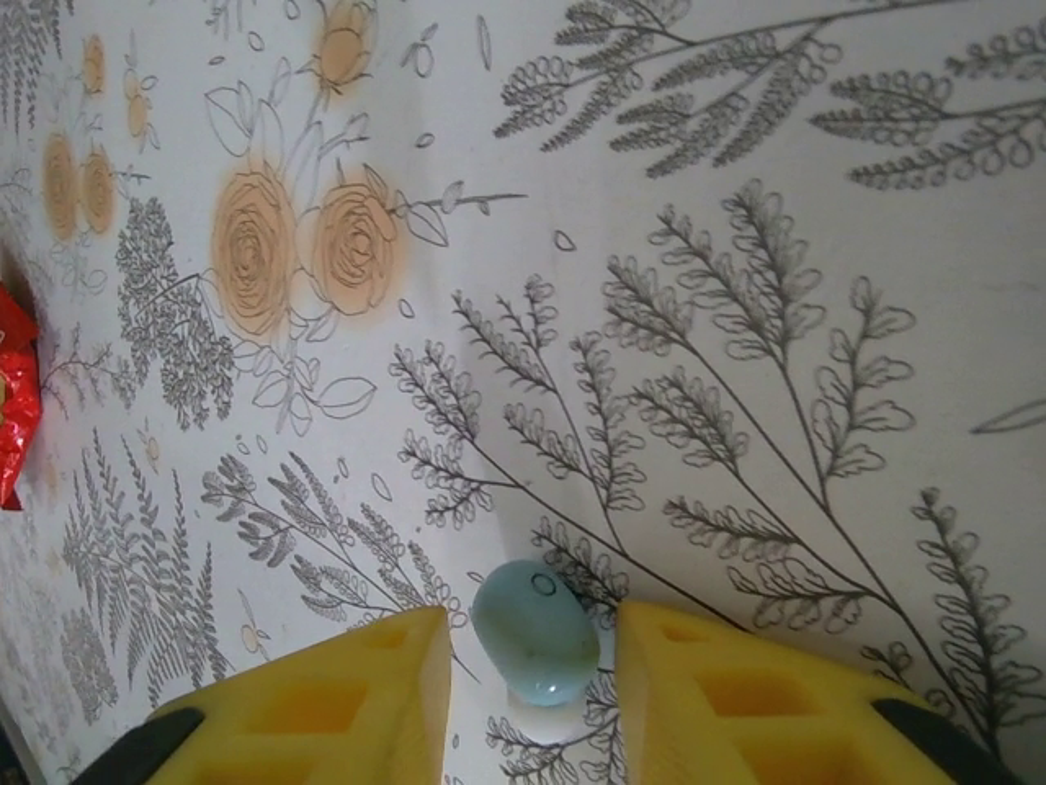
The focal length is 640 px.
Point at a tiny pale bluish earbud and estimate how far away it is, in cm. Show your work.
Position in the image: (535, 630)
Opposite edges: (497, 568), (576, 701)
Size in the image = sqrt((576 - 497)^2 + (701 - 568)^2) = 155 px
Actual size ≈ 2.3 cm
Distance = focal length * actual size / size in the image = 640 * 2.3 / 155 = 9.5 cm
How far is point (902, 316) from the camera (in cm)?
6.8
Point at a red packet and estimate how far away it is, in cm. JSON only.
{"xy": [20, 412], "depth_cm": 27.8}
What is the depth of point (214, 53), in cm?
15.6
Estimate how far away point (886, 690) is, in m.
0.065
